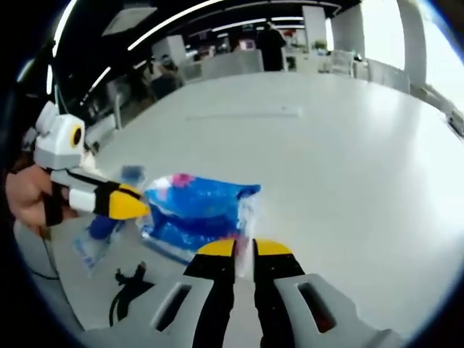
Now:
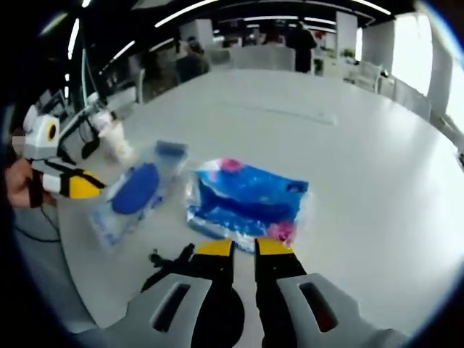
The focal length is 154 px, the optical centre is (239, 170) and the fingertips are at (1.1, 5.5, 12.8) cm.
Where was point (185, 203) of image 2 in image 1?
[140, 224]
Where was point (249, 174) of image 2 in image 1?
[197, 186]
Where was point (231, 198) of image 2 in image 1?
[175, 214]
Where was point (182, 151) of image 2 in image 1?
[139, 173]
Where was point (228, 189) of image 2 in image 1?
[174, 205]
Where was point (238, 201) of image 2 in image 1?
[181, 216]
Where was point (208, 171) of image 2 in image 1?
[157, 189]
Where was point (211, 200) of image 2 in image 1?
[161, 218]
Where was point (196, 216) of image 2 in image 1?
[150, 235]
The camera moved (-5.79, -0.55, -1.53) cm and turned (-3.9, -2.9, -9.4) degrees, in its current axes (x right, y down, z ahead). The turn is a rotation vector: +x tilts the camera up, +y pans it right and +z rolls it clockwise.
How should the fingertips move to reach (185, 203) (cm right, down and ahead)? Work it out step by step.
Match in image 1: (140, 224)
Lens distortion: too large to triangulate
Depth ≈ 17.4 cm
Right of the camera ≈ -6.4 cm
Down from the camera ≈ 3.9 cm
Offset = (right, down, depth) - fingertips = (-6.4, 3.9, 17.4) - (1.1, 5.5, 12.8) = (-7.5, -1.6, 4.6) cm
Is that point where the fingertips would close? no
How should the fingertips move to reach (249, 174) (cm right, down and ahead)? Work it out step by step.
Match in image 1: (197, 186)
Lens distortion: small
Without the rotation = (197, 186) rotated by (3.9, 2.9, 9.4) degrees = (204, 169)
Disparity in x = 204 - 249 = -45 px
Pixels from centre = 204 - 239 = -35 px
Depth = (focal length * move right - pixels from centre * move ahead) / disparity = (154 * (-5.79) - (-35) * (-1.53)) / (-45) = (-891.66 - 53.55) / (-45) = -945.21 / (-45) = 21.0 cm
Right of the camera = (x - centre x) * depth / focal length = (249 - 239) * 21.0 / 154 = 1.4 cm
Down from the camera = (y - centre y) * depth / focal length = (174 - 170) * 21.0 / 154 = 0.5 cm
Offset = (right, down, depth) - fingertips = (1.4, 0.5, 21.0) - (1.1, 5.5, 12.8) = (0.3, -5.0, 8.2) cm
Is that point where the fingertips would close? no
